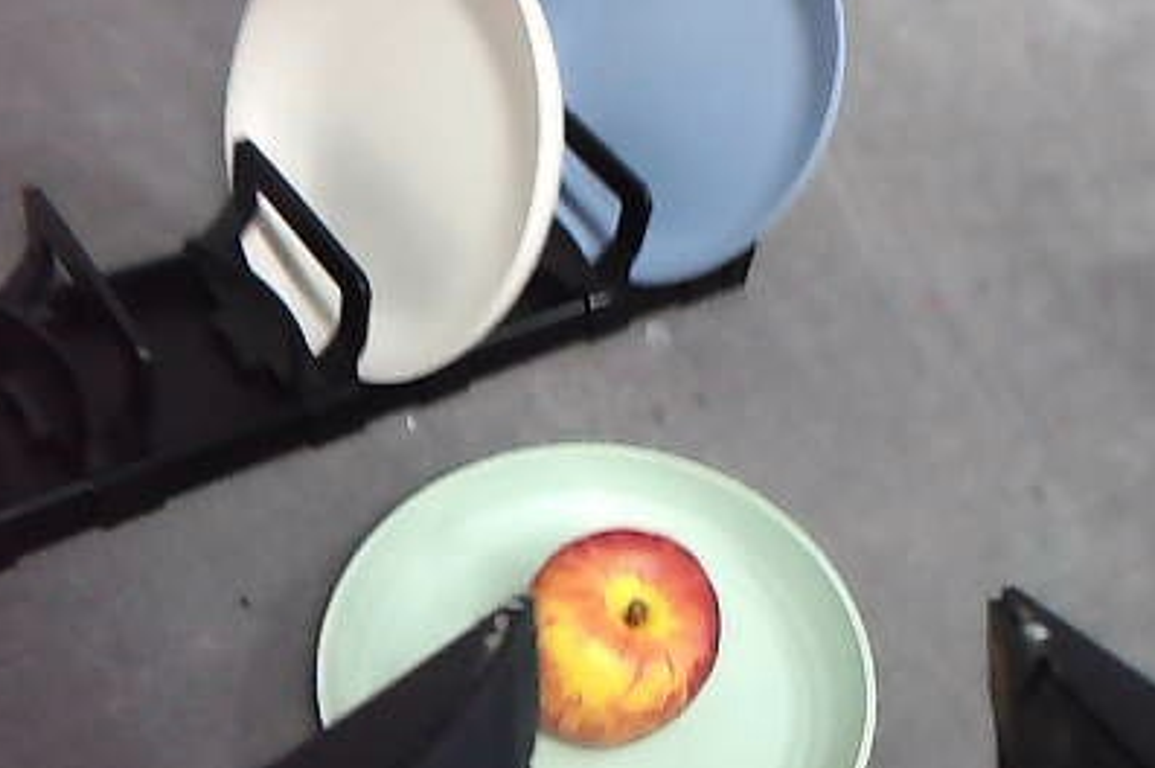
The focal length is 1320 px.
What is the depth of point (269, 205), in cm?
54.6
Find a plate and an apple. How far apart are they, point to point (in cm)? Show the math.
Plate: at (391, 77), depth ≈ 55.5 cm
Apple: at (624, 600), depth ≈ 45.2 cm
Offset in the image plane ≈ 22.9 cm
Depth offset = 55.5 − 45.2 = 10.3 cm
Total distance = √(offset in the image plane² + depth offset²) = √(22.9² + 10.3²) = 25.1 cm
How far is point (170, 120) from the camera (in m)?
0.661
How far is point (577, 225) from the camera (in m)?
0.638
